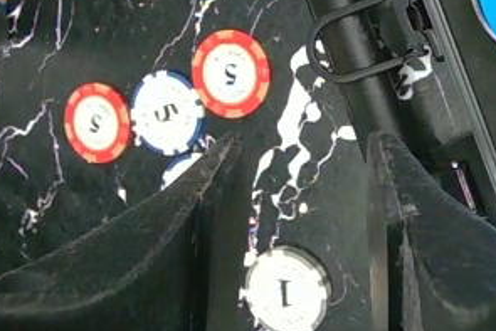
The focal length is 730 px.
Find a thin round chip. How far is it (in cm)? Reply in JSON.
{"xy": [96, 110], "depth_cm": 35.9}
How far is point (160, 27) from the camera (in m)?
0.345
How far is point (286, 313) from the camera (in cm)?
32.3
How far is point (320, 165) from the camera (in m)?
0.319
